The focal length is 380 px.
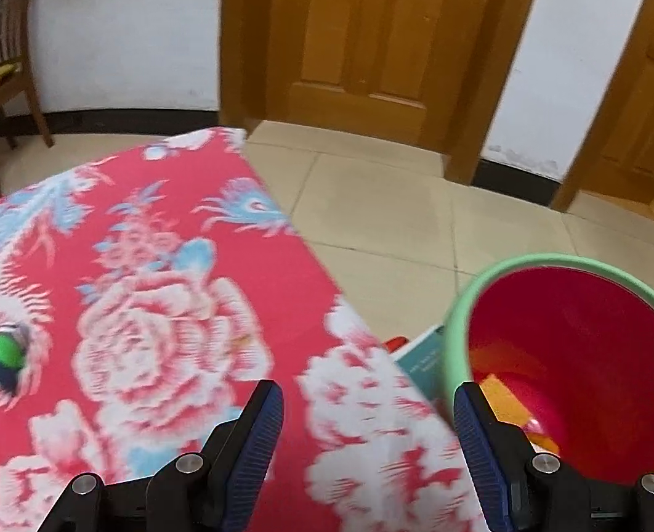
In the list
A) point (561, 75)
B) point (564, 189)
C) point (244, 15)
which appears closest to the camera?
point (561, 75)

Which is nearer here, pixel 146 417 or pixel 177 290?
pixel 146 417

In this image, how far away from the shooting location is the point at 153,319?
20.5 cm

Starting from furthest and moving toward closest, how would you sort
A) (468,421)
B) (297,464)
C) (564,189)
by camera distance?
(564,189)
(297,464)
(468,421)

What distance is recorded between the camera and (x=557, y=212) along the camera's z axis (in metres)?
1.32

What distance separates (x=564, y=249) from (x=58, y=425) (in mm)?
1424

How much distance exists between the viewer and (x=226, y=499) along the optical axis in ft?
0.22

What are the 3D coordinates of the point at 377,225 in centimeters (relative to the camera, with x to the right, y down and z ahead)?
(15.0, -12.2, 114.1)

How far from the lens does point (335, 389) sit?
185 mm

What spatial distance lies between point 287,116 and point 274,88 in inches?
5.49

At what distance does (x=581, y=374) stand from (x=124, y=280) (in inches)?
18.04

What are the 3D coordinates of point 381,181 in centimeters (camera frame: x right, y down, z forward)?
(18.7, -29.7, 130.5)

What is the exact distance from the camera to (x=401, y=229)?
3.741 ft

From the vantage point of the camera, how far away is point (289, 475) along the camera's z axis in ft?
0.50

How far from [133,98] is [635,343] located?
173.1 centimetres

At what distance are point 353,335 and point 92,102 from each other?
175.8 centimetres

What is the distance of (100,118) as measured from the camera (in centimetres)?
140.5

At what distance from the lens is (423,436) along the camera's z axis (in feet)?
0.56

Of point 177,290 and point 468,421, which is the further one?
point 177,290

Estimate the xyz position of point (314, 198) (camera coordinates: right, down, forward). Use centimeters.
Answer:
(-4.2, -21.4, 120.5)

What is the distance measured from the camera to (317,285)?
23.2cm

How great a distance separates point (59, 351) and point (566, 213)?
5.353ft

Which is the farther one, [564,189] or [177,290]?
[564,189]
